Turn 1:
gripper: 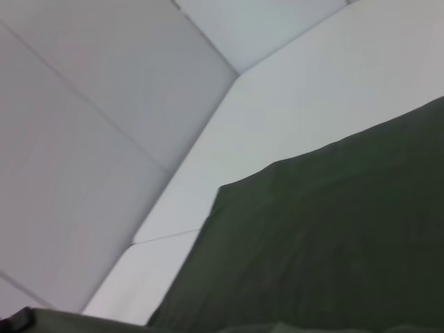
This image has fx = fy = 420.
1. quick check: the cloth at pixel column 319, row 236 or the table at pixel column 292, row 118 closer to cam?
the cloth
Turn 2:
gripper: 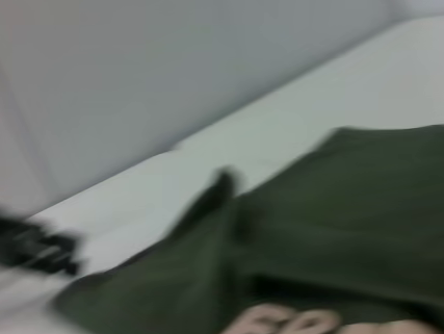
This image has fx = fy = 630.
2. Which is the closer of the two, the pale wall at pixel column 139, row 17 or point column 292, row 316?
point column 292, row 316
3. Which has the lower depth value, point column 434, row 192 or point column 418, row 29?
point column 434, row 192
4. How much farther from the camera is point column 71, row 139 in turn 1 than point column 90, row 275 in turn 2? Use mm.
293 millimeters
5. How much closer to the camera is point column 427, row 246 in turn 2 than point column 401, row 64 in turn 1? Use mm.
127 millimeters
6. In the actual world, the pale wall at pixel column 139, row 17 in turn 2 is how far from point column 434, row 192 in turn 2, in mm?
535 millimeters
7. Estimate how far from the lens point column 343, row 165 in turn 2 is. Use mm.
646 millimeters
